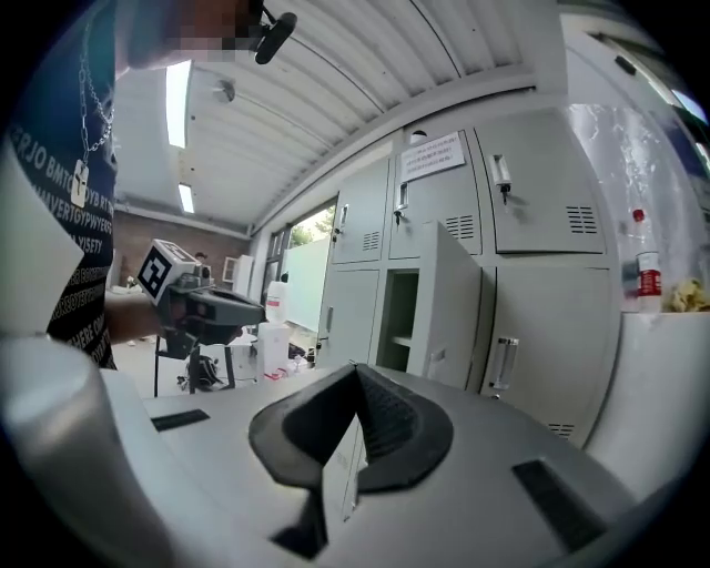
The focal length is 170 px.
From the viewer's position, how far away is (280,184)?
2418 mm

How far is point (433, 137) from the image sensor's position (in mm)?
446

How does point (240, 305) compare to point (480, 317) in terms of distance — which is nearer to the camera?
point (240, 305)

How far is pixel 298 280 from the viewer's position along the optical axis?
2.573 metres

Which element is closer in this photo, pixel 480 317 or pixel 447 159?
pixel 480 317

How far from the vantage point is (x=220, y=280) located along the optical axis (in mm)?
3756

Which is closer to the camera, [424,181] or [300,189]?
[424,181]

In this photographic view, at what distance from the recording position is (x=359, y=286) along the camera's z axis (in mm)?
582

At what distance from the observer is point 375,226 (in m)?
0.576

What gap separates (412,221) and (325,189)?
76.84 inches

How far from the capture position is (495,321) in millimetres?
289

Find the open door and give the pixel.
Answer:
[448,300]

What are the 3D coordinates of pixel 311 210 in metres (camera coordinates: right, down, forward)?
(-0.773, -1.205, 2.651)

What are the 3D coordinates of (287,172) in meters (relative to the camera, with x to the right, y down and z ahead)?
(-1.021, -1.613, 2.120)

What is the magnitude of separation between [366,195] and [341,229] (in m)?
0.178

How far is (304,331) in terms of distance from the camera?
229.3 cm

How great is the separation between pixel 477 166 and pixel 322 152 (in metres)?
2.039

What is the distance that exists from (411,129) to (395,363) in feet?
5.535
